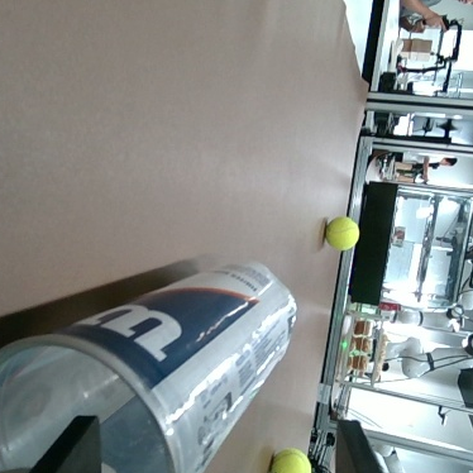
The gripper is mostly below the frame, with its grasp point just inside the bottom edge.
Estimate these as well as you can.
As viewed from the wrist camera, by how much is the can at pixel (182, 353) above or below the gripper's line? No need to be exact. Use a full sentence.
The gripper-frame vertical offset from the gripper line to the can at pixel (182, 353) comes out to 3 centimeters up.
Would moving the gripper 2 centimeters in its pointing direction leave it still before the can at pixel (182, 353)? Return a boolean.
false
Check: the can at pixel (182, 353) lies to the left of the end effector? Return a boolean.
true
